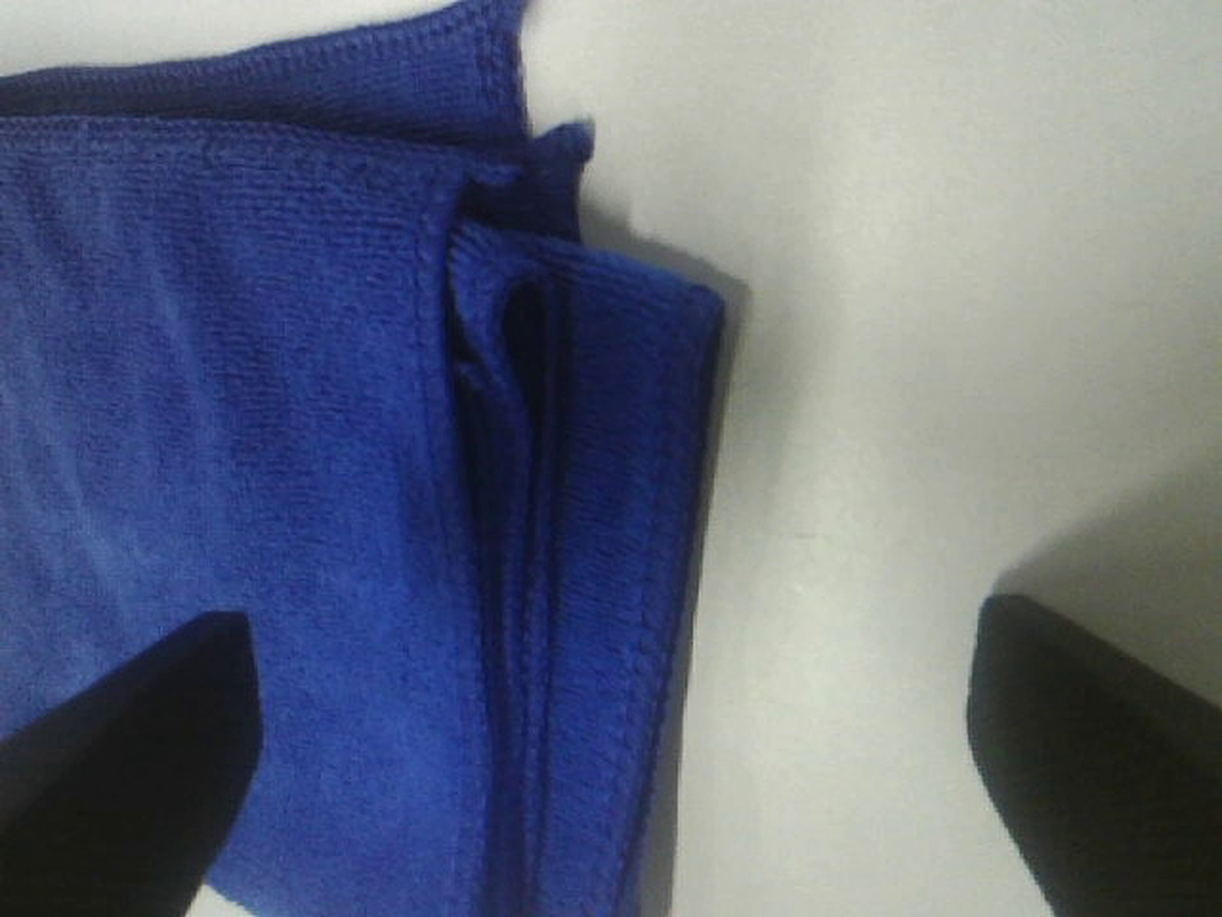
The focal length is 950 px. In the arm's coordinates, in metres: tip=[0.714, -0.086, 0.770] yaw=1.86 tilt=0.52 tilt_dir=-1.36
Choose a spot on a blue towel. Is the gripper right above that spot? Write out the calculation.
Blue towel: at (333, 390)
Going straight down, the gripper lands at: (664, 621)
Error right in the picture ≈ -0.051 m
Error up in the picture ≈ 0.027 m
Picture right, in the arm's axes = (cos(yaw), sin(yaw)) = (cos(1.86), sin(1.86)) = (-0.285, 0.958)
Picture up, in the arm's axes = (-sin(yaw), cos(yaw)) = (-0.958, -0.285)
Move = error right × picture right + error up × picture up = -0.051 × (-0.285, 0.958) + 0.027 × (-0.958, -0.285) = (-0.011, -0.057) m
Target = tip + move = (0.714, -0.086) + (-0.011, -0.057) = (0.703, -0.143) m
Distance to move = √((-0.011)² + (-0.057)²) = 0.058 m
Lined up (within 0.02 m)? 0.058 ≥ 0.02, so no
